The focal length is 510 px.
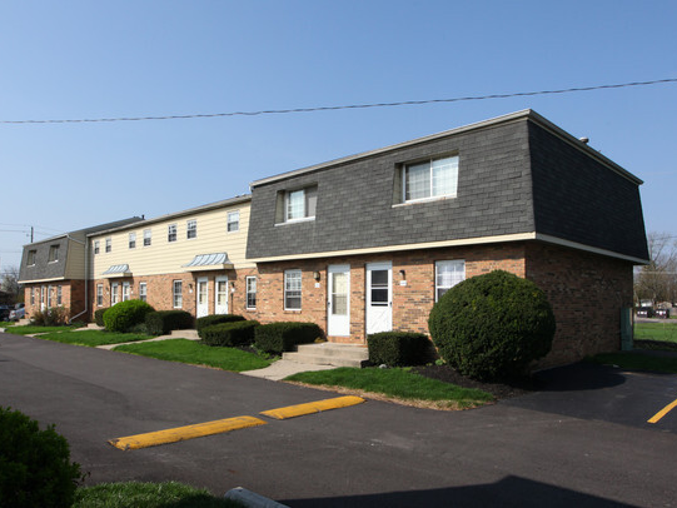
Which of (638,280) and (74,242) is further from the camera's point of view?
(638,280)

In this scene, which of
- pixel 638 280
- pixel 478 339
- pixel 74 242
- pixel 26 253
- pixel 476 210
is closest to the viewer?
pixel 478 339

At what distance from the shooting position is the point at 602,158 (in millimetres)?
15303

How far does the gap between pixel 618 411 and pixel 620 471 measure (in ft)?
11.5

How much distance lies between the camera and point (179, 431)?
291 inches

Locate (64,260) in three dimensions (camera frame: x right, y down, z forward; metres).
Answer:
(-17.55, 0.44, 32.59)

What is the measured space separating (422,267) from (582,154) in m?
5.59

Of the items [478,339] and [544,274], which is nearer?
[478,339]

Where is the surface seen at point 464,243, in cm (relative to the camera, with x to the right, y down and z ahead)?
(299, -25, 1222)

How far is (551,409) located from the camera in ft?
30.1

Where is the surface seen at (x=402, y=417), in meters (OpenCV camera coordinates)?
(1.06, 2.72, 8.59)

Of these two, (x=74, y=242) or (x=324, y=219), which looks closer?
(x=324, y=219)

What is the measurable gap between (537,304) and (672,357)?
7.29 metres

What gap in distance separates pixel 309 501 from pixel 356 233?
1040 cm

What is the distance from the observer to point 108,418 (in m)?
8.21

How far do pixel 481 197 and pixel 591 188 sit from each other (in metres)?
4.23

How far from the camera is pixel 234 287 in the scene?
2163 centimetres

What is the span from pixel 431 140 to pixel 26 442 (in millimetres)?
11961

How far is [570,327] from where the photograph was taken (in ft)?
43.8

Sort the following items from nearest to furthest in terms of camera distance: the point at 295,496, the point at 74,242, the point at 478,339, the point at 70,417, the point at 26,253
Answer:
the point at 295,496, the point at 70,417, the point at 478,339, the point at 74,242, the point at 26,253

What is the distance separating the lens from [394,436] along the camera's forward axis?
739 cm

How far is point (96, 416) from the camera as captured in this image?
8373 mm

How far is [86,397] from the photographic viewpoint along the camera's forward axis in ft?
32.6
